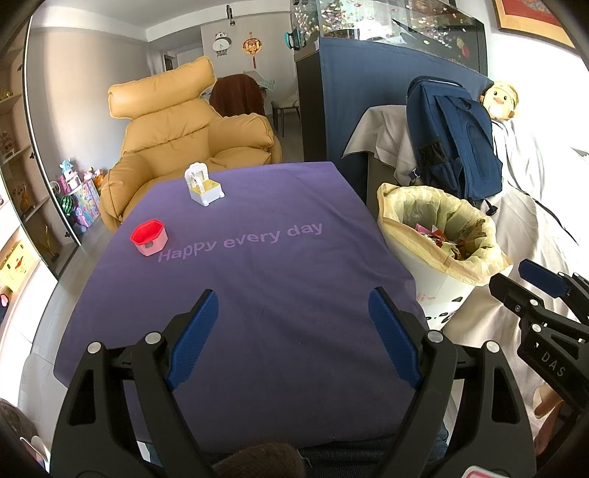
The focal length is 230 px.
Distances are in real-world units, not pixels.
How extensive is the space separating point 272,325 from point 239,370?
0.216 ft

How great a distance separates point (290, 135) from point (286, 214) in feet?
9.266

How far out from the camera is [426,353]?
0.213 feet

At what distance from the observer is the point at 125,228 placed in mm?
411

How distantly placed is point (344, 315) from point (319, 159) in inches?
31.90

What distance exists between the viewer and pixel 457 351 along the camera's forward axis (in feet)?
0.207

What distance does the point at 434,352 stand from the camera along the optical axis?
61 millimetres

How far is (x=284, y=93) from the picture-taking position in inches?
138.59

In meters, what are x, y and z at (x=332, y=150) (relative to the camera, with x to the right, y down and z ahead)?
(0.153, -0.316, 0.796)

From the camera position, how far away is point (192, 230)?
0.393m

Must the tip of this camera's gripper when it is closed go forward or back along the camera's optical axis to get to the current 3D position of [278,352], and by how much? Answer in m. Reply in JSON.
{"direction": "forward", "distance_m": 0.086}

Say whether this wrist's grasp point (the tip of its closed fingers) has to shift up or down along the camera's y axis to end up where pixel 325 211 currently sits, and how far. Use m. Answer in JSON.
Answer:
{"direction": "up", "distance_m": 0.077}

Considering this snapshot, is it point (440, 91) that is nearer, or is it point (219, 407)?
point (219, 407)

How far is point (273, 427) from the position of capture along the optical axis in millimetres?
151

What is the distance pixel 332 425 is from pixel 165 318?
234 mm

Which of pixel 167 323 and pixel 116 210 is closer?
pixel 167 323

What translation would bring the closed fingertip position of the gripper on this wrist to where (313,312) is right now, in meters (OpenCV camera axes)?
(0.026, 0.056, 0.122)

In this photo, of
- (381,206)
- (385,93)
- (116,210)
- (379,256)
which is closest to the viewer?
(379,256)

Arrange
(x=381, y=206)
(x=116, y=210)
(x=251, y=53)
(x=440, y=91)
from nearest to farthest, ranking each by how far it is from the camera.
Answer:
(x=381, y=206)
(x=440, y=91)
(x=116, y=210)
(x=251, y=53)

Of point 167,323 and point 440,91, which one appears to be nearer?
point 167,323

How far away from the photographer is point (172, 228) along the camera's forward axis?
1.318ft

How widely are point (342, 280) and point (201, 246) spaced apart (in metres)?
0.231

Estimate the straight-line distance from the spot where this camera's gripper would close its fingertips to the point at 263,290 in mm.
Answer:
161

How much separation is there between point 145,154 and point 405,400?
1260mm

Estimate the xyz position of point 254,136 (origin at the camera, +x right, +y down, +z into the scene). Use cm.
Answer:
(-14.5, -37.8, 80.9)

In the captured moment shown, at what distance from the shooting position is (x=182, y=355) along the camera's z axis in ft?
0.224

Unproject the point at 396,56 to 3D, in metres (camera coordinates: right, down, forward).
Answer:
(0.394, -0.672, 0.583)
